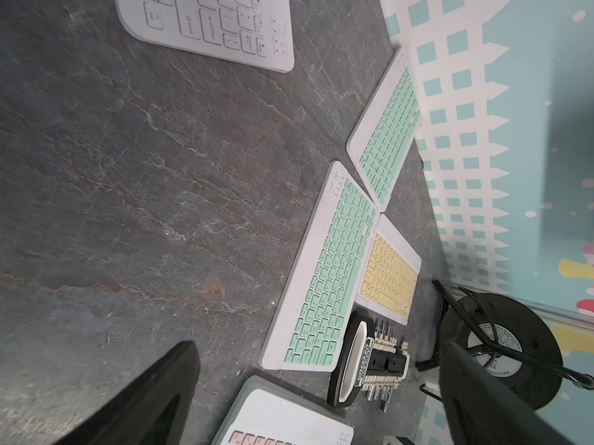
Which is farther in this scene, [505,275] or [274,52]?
[505,275]

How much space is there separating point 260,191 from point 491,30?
42.7 centimetres

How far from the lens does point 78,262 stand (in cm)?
16.5

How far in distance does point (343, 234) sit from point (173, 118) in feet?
0.79

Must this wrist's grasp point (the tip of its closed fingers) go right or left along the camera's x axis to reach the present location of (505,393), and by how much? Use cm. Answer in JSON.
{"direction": "right", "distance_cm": 5.1}

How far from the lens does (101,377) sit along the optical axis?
0.588 ft

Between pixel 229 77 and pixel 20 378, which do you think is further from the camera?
pixel 229 77

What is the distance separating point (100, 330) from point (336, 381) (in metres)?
0.30

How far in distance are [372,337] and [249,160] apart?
34.5cm

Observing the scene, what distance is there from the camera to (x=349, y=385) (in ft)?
1.25

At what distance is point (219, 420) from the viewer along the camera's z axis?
244 millimetres

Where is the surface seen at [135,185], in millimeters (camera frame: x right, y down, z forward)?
(-110, -24, 180)

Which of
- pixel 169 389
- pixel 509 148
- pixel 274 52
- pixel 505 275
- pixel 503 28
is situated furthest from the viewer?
pixel 505 275

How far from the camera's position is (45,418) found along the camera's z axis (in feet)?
0.53

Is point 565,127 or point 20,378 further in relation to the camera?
point 565,127

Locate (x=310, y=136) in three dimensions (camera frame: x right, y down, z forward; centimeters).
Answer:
(1.7, -9.6, 29.1)

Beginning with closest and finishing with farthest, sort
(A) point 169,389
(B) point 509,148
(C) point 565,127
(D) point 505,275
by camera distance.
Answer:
(A) point 169,389 → (C) point 565,127 → (B) point 509,148 → (D) point 505,275

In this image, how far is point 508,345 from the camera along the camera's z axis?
1.743 ft

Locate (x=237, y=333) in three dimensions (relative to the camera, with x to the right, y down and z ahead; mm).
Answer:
(-57, 100, 249)

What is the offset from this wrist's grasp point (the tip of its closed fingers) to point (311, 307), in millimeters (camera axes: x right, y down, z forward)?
(12, 52, 221)

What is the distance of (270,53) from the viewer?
24.0cm

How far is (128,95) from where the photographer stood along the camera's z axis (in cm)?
17.2

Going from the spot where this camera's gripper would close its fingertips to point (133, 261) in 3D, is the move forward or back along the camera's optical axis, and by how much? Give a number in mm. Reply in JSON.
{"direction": "forward", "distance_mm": 89}

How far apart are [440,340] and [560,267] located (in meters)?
0.35

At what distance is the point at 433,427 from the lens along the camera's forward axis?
0.71m

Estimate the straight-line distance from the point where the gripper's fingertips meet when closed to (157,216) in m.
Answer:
0.15

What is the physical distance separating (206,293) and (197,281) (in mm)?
14
